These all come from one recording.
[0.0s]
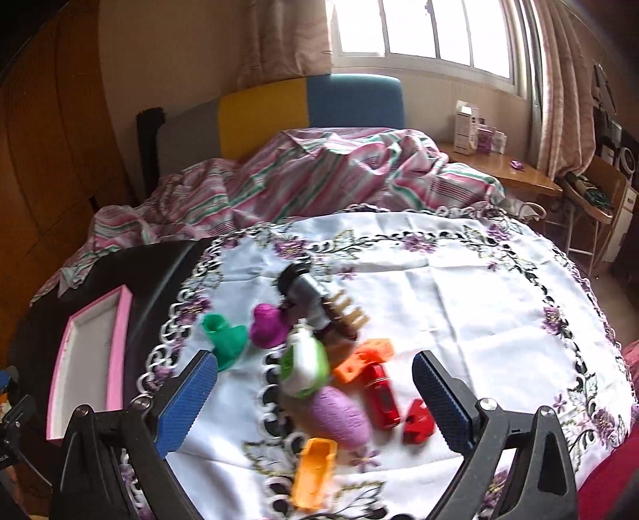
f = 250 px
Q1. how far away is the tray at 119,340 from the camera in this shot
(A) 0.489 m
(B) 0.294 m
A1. B

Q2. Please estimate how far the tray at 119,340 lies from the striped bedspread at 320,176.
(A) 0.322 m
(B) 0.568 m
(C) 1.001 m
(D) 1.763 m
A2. B

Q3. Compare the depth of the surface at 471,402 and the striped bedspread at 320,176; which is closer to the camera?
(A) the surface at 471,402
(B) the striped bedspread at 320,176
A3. A

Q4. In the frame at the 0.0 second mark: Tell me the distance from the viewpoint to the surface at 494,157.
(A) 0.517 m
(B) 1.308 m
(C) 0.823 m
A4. C

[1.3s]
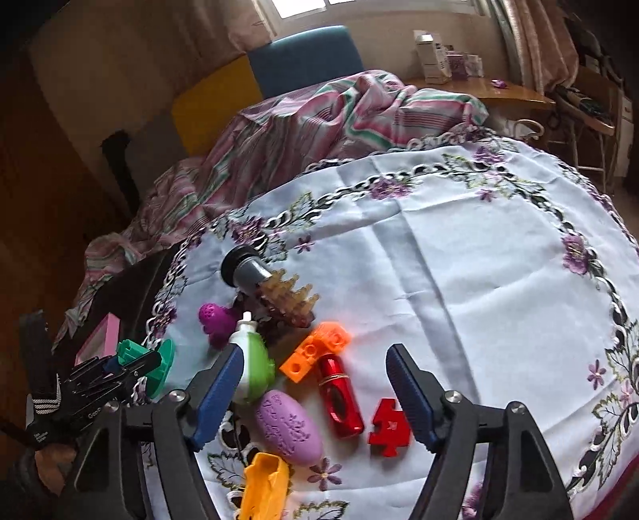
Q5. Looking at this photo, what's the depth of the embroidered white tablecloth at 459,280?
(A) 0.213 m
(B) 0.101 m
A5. A

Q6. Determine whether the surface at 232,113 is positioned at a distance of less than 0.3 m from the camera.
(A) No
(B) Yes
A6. A

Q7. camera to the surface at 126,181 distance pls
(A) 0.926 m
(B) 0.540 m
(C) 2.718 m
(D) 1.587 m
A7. A

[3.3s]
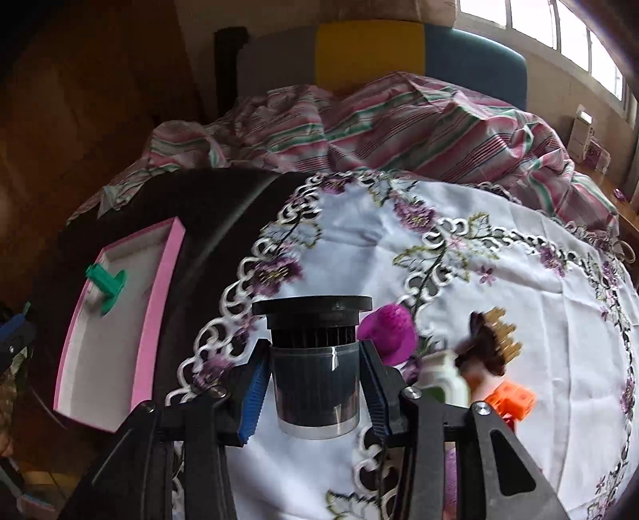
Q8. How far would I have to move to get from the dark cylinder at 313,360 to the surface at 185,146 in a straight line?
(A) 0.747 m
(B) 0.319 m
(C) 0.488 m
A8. A

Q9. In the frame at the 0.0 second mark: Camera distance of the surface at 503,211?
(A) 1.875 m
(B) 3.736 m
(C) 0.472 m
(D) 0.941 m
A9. C

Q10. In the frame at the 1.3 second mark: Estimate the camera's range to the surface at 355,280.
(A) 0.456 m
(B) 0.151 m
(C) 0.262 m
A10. C

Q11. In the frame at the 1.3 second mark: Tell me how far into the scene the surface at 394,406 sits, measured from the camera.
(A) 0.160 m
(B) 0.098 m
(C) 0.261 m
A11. A

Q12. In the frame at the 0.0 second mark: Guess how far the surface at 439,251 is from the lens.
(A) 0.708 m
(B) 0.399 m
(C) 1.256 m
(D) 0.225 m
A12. B

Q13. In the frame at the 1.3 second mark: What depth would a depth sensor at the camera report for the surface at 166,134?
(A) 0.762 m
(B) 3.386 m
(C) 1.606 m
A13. A

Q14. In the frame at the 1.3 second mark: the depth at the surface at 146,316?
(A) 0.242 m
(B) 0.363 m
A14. B

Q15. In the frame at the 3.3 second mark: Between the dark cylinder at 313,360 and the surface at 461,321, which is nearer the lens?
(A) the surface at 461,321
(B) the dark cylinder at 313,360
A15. B

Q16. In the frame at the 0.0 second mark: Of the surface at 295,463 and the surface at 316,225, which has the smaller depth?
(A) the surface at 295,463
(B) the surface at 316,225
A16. A

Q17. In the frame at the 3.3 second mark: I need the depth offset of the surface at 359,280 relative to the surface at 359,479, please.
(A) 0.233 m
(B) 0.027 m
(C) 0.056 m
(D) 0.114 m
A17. D

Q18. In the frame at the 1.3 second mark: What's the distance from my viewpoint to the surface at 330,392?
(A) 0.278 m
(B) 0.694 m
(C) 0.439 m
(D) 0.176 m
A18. D

